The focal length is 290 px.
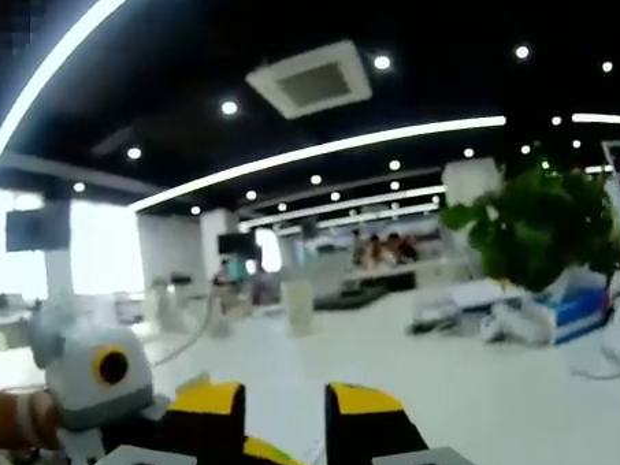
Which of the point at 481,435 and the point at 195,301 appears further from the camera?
the point at 195,301

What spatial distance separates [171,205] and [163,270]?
1356 mm

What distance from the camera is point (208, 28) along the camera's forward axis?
1903 millimetres

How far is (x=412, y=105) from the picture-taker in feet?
11.874

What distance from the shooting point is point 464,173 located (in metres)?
5.289

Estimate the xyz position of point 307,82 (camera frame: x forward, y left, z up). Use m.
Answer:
(2.622, -0.005, 1.488)

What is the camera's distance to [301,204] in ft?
18.721

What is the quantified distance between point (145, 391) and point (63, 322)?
0.252ft

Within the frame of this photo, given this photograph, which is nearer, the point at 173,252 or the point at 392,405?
the point at 392,405

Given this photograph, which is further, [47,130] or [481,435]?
[47,130]

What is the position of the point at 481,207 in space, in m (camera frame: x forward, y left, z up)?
(0.475, -0.320, 0.052)

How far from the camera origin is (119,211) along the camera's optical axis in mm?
4714

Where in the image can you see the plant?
(535,229)

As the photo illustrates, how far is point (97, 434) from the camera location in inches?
4.52

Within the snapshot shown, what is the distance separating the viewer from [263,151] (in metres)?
4.527

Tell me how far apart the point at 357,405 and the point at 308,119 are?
13.288ft

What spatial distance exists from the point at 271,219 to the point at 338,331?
5.130 meters

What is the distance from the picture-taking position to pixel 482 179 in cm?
509.9
